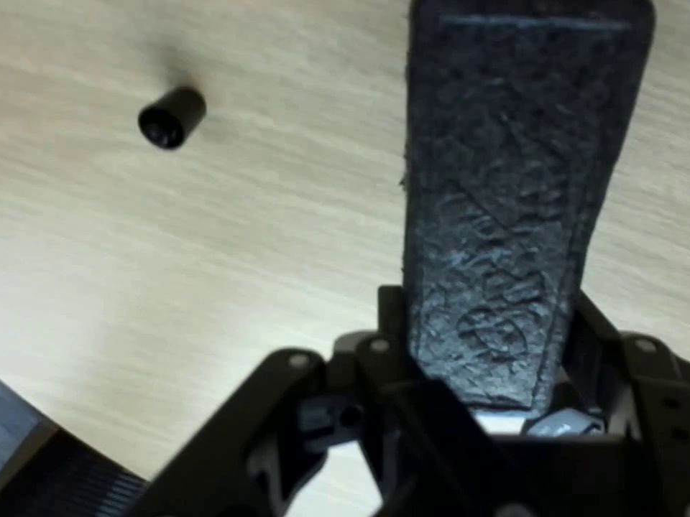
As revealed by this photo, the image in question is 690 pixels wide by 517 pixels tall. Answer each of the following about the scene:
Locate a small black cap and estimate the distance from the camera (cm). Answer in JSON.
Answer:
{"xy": [172, 116], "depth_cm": 19.4}

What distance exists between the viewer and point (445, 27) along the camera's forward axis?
0.10 metres

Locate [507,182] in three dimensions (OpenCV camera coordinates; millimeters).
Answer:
(37, -17, 119)

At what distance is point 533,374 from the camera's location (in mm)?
148

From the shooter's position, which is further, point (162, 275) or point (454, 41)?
point (162, 275)

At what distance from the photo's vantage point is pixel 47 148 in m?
0.25

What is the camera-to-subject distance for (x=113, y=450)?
0.44 m

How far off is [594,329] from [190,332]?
0.791 ft

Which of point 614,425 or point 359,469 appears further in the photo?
point 359,469

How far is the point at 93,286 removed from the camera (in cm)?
30.6

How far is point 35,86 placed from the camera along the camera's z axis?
22.6cm

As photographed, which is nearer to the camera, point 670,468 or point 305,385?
point 670,468

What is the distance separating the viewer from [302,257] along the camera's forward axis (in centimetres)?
25.7

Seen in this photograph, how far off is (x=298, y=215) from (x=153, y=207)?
0.07 metres

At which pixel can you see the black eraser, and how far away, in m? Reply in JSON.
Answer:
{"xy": [502, 186], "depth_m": 0.120}

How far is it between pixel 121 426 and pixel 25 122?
0.838 feet

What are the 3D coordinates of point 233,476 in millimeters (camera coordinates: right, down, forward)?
(-18, 35, 86)

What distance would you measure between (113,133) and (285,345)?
0.14m

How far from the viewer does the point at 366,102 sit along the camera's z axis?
0.20 meters
